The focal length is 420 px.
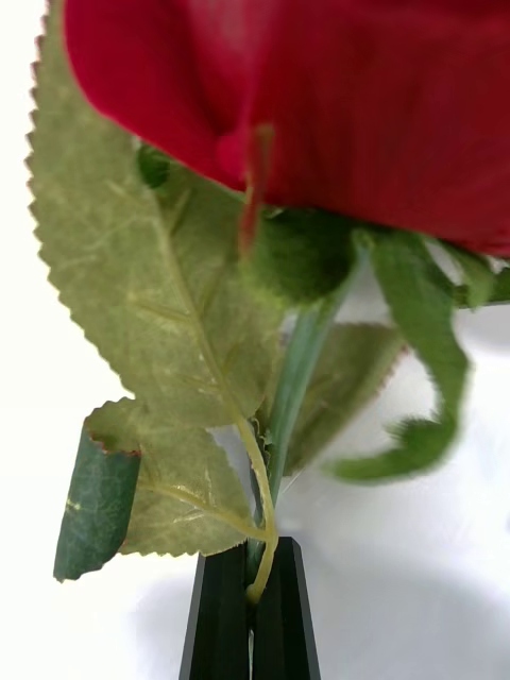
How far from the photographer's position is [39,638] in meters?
0.127

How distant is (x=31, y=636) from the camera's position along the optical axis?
0.416ft

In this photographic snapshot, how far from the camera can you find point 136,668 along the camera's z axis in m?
0.127

